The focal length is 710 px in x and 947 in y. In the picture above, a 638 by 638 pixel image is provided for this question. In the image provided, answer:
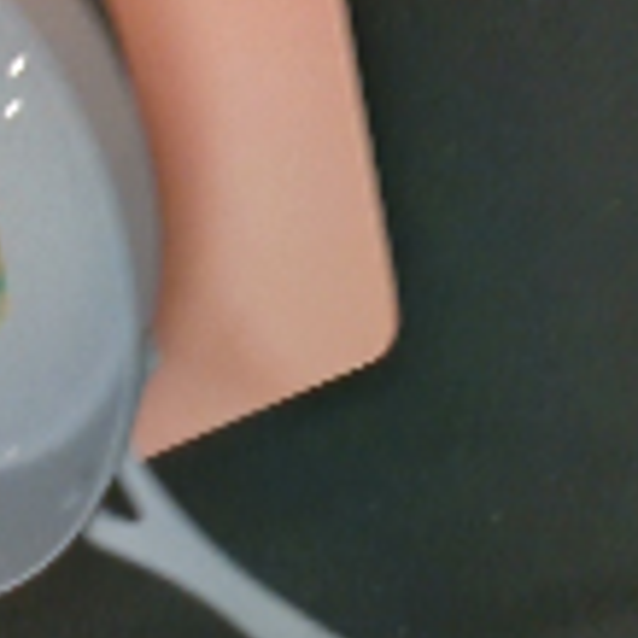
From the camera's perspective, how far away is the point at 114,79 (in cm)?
18.1

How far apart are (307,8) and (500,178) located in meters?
0.079

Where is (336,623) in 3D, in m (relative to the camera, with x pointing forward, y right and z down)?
(0.280, 0.007, 0.090)

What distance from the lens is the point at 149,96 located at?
7.91 inches

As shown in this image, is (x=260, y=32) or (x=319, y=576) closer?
(x=260, y=32)

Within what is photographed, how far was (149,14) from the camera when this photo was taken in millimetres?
195

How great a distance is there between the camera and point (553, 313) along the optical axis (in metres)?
0.247

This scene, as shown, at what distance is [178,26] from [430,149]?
8.3cm

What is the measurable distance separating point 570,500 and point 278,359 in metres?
0.124

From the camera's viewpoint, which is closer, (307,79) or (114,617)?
(307,79)

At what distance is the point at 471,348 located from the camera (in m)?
0.249

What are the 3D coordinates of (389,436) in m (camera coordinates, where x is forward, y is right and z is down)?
(0.258, 0.026, 0.032)

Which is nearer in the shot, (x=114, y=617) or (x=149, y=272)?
(x=149, y=272)

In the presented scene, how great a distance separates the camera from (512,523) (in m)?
0.270

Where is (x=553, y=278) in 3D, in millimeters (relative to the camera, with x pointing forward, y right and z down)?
(243, 79, -10)

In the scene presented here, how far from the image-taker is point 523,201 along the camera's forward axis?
235 millimetres

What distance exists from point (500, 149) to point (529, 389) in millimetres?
67

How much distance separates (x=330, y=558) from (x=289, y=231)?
108 mm

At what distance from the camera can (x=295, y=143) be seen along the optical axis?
0.204 meters

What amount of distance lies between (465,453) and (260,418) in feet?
0.248

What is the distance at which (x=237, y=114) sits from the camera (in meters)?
0.202
